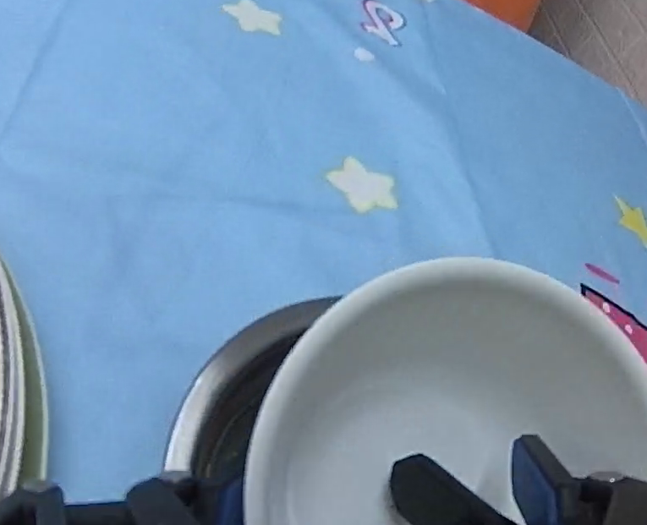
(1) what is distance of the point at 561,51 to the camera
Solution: Approximately 1090 mm.
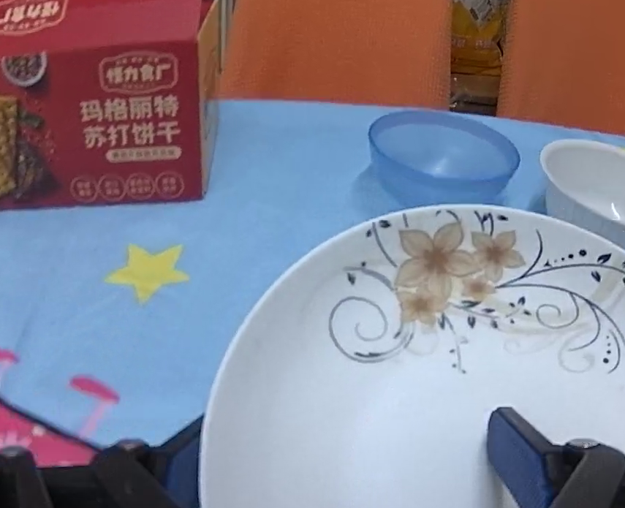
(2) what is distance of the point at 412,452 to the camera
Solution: Approximately 146 mm.
